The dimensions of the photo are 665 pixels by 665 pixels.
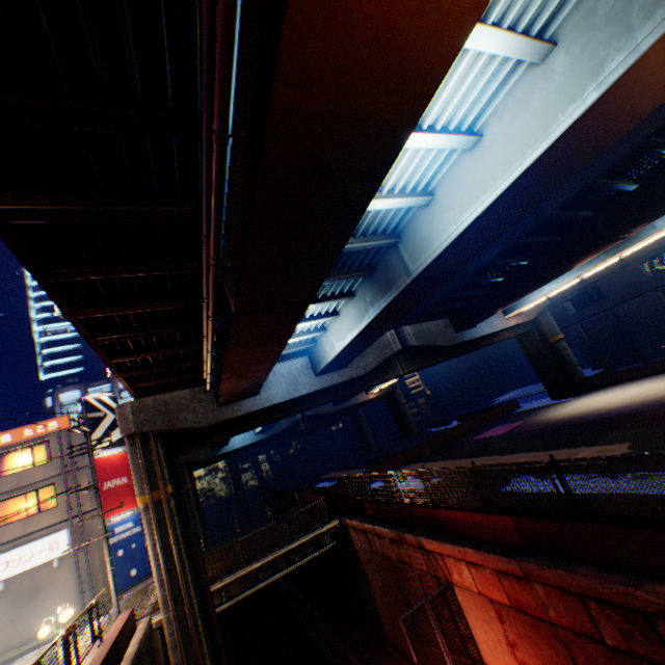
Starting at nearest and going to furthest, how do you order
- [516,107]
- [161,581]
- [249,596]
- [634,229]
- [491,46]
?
1. [491,46]
2. [516,107]
3. [161,581]
4. [634,229]
5. [249,596]

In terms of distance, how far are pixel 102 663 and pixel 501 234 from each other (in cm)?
1676

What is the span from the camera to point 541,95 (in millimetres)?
6004

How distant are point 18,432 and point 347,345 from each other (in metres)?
24.6

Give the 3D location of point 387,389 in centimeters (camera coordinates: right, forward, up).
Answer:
(822, 5009, -853)

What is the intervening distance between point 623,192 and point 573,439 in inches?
438

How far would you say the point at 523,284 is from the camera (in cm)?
1864

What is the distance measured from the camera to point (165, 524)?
47.9 ft

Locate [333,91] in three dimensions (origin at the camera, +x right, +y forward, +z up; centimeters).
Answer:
(1, 357, 258)

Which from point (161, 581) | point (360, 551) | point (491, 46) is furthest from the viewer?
point (360, 551)

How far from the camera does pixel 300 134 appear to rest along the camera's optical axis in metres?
3.91

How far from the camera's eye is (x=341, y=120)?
12.9 ft

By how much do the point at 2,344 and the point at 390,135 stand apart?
2571 inches

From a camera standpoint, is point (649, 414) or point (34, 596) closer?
point (649, 414)

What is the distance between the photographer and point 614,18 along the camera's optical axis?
4.96 meters

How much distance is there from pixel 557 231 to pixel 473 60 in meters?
13.4

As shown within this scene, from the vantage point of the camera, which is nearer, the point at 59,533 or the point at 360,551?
the point at 360,551

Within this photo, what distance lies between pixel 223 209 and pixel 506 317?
2613 centimetres

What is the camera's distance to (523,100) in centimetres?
629

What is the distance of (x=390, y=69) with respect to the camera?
3.57 metres

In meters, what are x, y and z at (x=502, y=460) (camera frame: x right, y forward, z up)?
(8.63, 16.89, -6.52)

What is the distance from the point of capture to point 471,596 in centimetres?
1020

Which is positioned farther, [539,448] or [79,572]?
[79,572]
